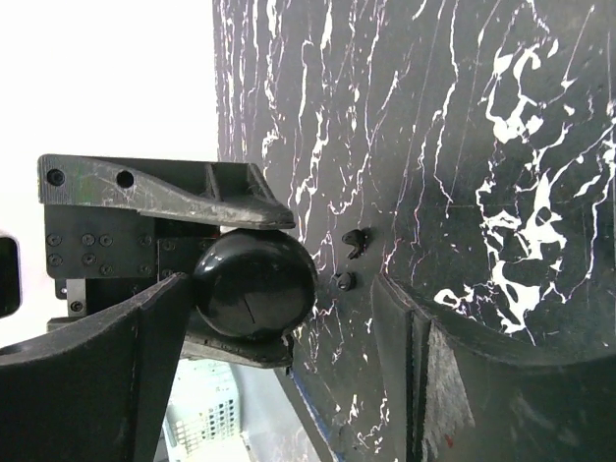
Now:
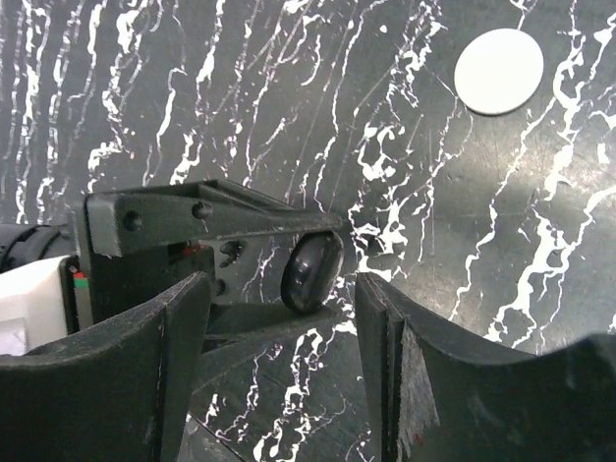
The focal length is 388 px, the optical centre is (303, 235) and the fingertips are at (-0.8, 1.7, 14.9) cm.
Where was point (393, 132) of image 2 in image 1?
[538, 55]
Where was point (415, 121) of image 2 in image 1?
[578, 24]
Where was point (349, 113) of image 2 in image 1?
[471, 42]
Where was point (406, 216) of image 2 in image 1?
[563, 199]
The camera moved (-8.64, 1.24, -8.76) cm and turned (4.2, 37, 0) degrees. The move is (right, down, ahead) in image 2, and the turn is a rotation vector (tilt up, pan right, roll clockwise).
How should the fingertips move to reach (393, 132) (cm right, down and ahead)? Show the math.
Same point in image 1: (538, 55)
Lens distortion: small
Without the rotation = (538, 55) rotated by (-4.2, -37, 0) degrees = (261, 111)
Shift in x = 261 - 393 = -132 px
Pixels from centre = 261 - 303 = -42 px
Depth = (focal length * move right - pixels from centre * move ahead) / shift = (388 * (-8.64) - (-42) * (-8.76)) / (-132) = (-3352.32 - 367.92) / (-132) = -3720.24 / (-132) = 28.2 cm
Right of the camera = (x - centre x) * depth / focal length = (393 - 303) * 28.2 / 388 = 6.5 cm
Down from the camera = (y - centre y) * depth / focal length = (132 - 235) * 28.2 / 388 = -7.5 cm
Offset = (right, down, depth) - fingertips = (6.5, -7.5, 28.2) - (-0.8, 1.7, 14.9) = (7.3, -9.2, 13.3) cm
Between the fingers? no
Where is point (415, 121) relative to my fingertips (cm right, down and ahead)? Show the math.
Same point in image 1: (578, 24)
Lens distortion: small
Without the rotation = (578, 24) rotated by (-4.2, -37, 0) degrees = (288, 94)
Shift in x = 288 - 415 = -127 px
Pixels from centre = 288 - 303 = -15 px
Depth = (focal length * move right - pixels from centre * move ahead) / shift = (388 * (-8.64) - (-15) * (-8.76)) / (-127) = (-3352.32 - 131.4) / (-127) = -3483.72 / (-127) = 27.4 cm
Right of the camera = (x - centre x) * depth / focal length = (415 - 303) * 27.4 / 388 = 7.9 cm
Down from the camera = (y - centre y) * depth / focal length = (121 - 235) * 27.4 / 388 = -8.1 cm
Offset = (right, down, depth) - fingertips = (7.9, -8.1, 27.4) - (-0.8, 1.7, 14.9) = (8.7, -9.8, 12.5) cm
Between the fingers? no
